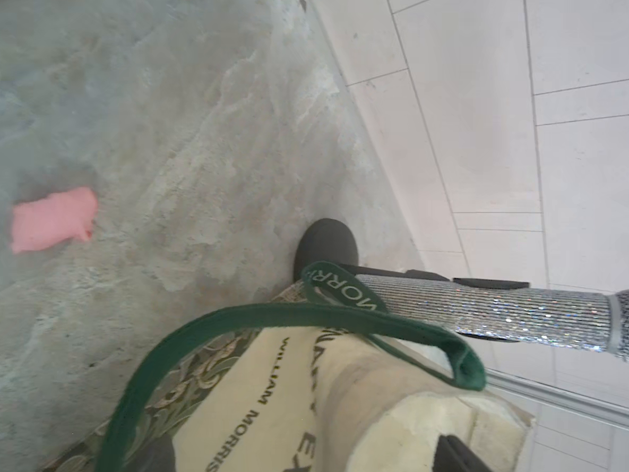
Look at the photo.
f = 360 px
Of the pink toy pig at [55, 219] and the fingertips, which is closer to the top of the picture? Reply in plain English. The pink toy pig at [55, 219] is nearer the top of the picture than the fingertips.
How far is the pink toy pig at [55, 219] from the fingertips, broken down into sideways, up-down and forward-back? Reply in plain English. I'd say 14.8 cm left, 0.7 cm up and 12.8 cm forward.
